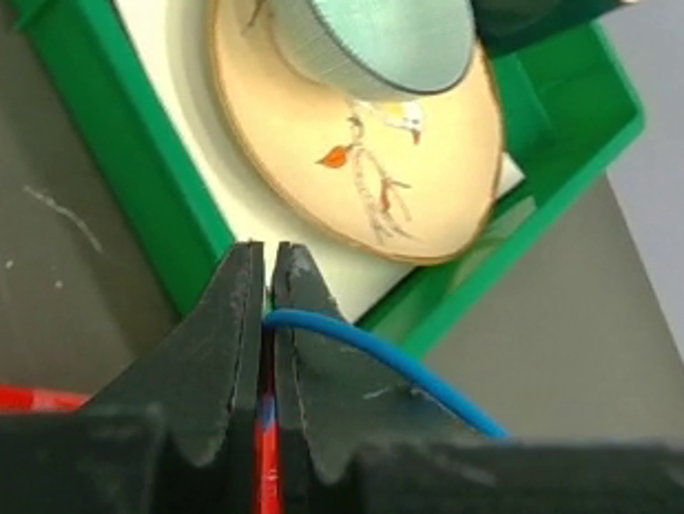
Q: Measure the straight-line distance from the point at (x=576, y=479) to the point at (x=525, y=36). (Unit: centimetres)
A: Close to 51.3cm.
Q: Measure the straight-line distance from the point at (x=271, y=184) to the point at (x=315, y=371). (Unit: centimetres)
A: Close to 29.0cm.
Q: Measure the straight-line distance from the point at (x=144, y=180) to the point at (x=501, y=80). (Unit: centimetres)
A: Close to 31.9cm.
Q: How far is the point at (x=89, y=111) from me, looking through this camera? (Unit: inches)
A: Maybe 13.2in.
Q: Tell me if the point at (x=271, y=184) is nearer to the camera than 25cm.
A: No.
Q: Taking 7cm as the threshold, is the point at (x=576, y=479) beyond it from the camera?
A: No.
